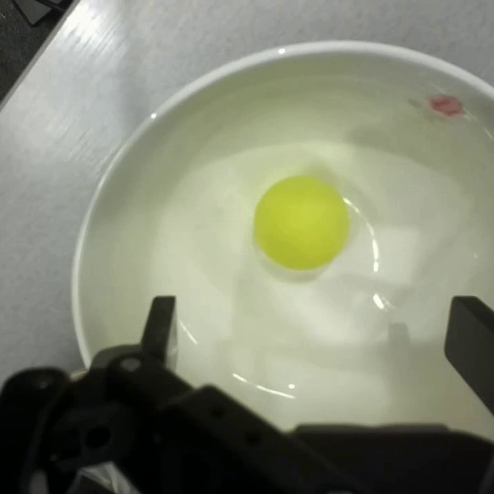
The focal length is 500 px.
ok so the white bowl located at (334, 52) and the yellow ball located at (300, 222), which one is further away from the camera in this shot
The yellow ball
